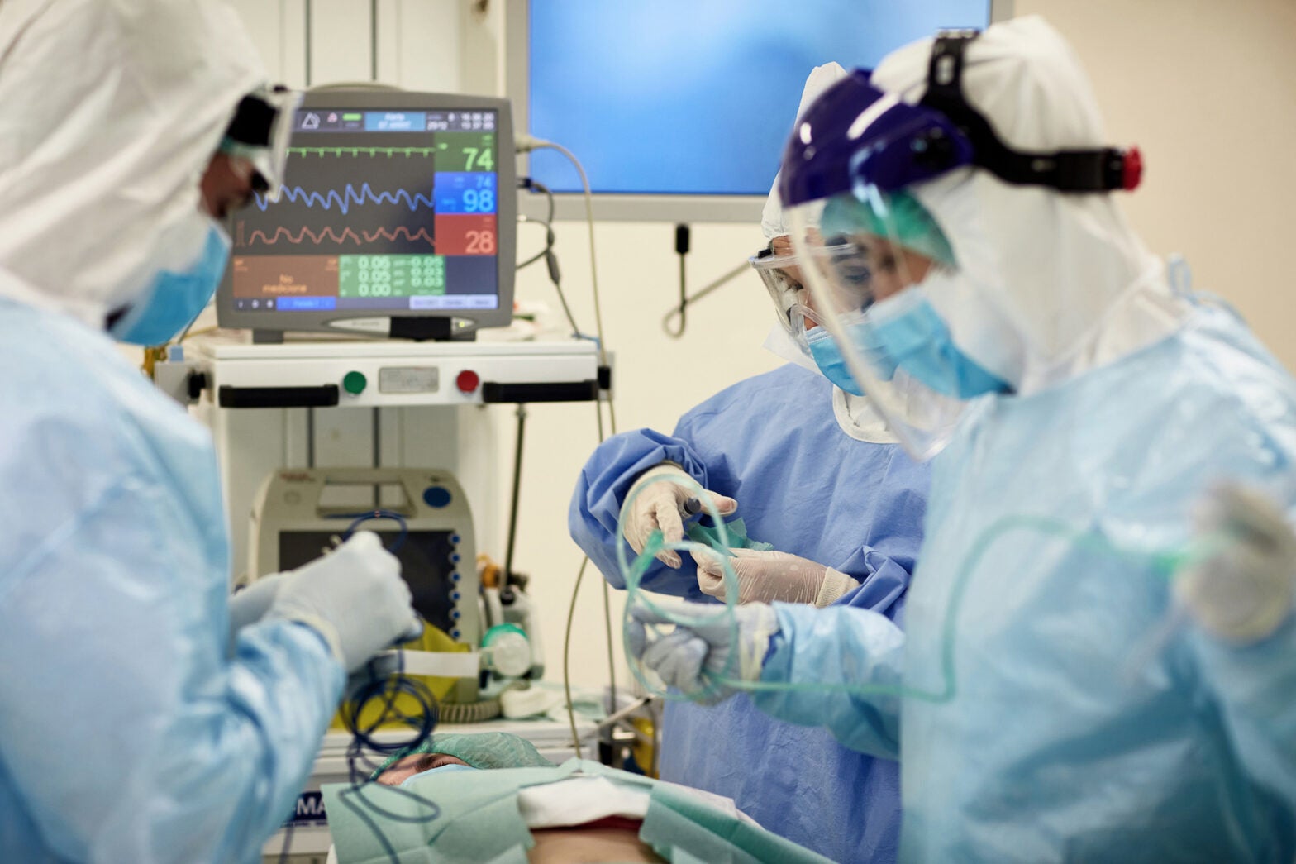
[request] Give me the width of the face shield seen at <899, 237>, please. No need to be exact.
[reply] 0.3 m
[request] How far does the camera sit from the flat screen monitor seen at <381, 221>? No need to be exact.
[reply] 2.1 m
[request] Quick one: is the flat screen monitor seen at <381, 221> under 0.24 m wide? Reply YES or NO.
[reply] NO
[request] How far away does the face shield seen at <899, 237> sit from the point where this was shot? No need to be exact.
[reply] 1.4 m
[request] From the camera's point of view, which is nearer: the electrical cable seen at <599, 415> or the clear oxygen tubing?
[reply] the clear oxygen tubing
